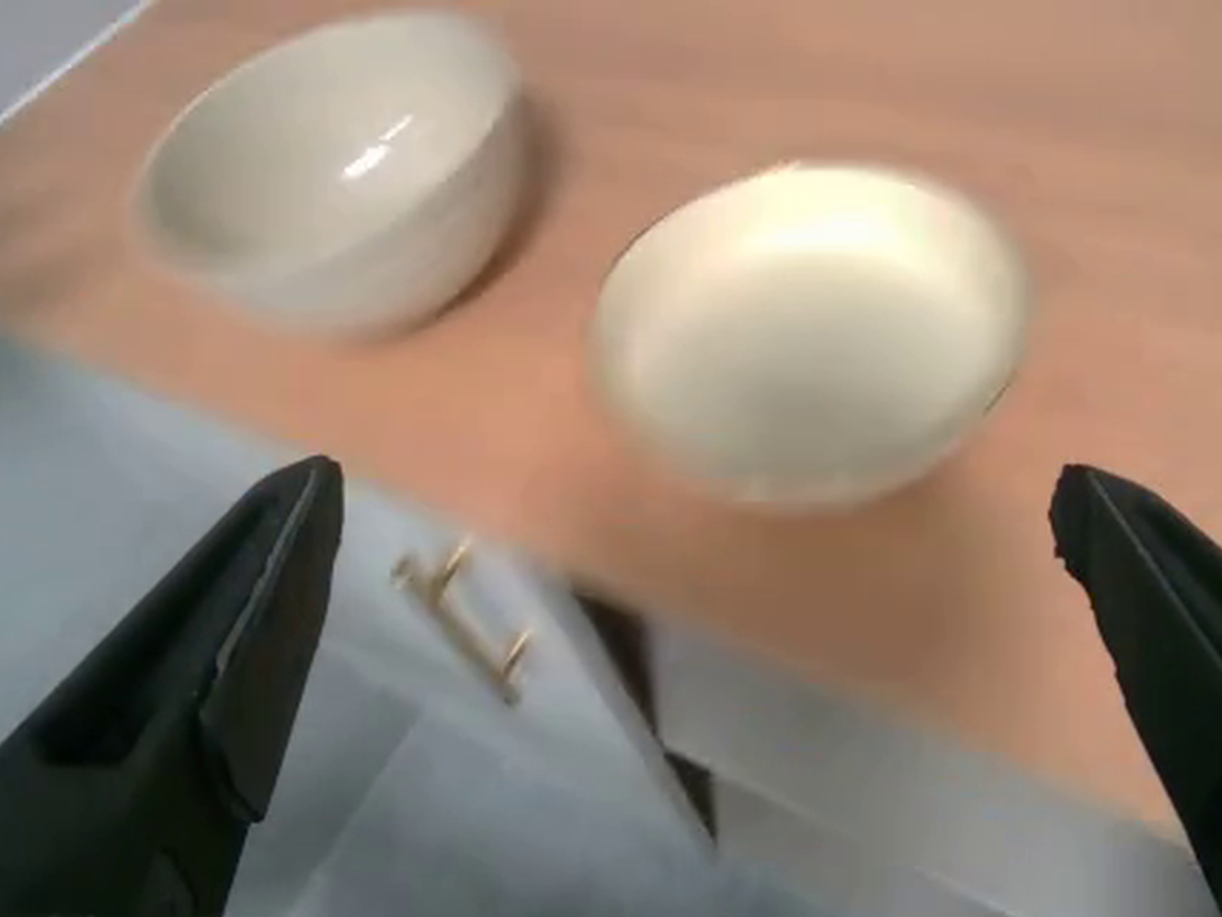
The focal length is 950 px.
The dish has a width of 14.0 centimeters.
